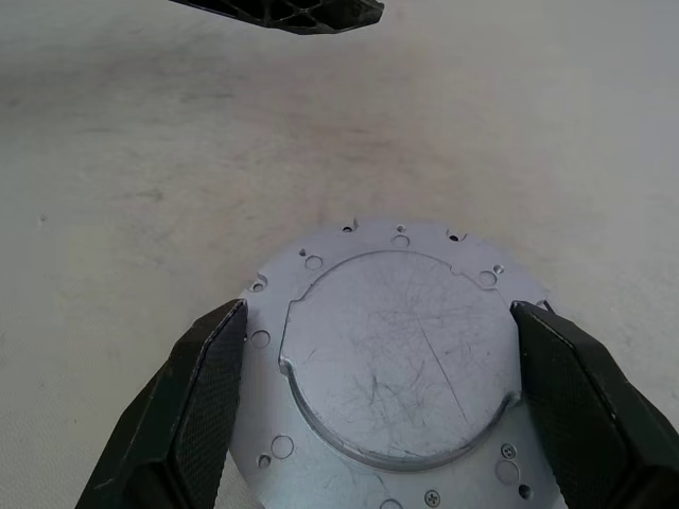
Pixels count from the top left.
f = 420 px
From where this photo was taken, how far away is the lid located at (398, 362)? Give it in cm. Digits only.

9.4

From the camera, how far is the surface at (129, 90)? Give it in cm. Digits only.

22.6

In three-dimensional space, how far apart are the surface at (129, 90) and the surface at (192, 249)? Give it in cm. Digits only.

12.3

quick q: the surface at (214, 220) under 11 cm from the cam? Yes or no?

No.

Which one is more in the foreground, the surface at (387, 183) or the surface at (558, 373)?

surface at (558, 373)

